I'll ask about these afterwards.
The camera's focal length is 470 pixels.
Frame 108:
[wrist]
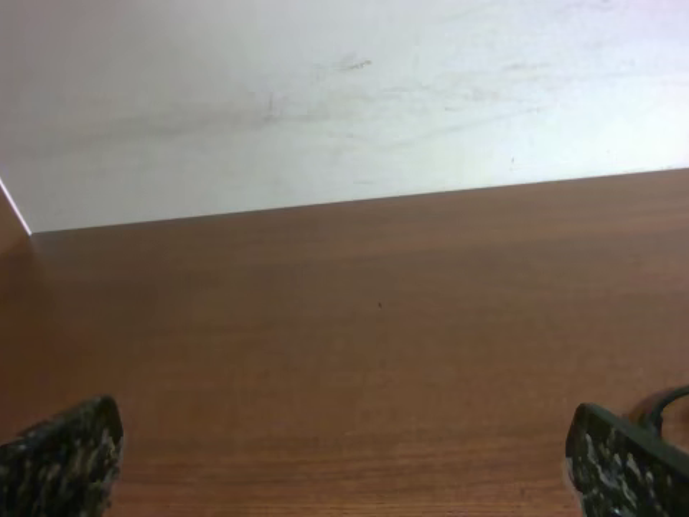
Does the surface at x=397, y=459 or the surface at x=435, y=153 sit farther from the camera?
The surface at x=435, y=153.

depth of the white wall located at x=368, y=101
567 millimetres.

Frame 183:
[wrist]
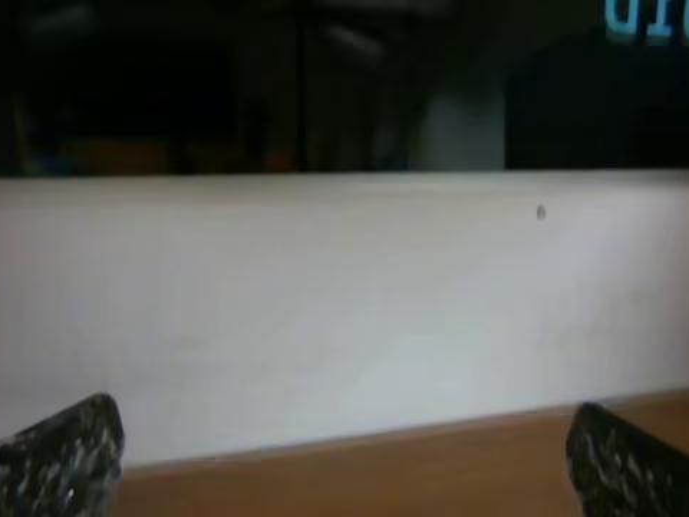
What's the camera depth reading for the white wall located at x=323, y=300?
659 millimetres.

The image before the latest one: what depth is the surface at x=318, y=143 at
599 millimetres.

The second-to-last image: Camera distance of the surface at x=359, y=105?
571 millimetres.

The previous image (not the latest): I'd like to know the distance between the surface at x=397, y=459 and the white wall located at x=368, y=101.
424 millimetres.

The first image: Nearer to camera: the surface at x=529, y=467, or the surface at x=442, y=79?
The surface at x=529, y=467.

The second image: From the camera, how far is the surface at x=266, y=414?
671 millimetres.

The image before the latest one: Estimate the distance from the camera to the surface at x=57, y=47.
563 millimetres.

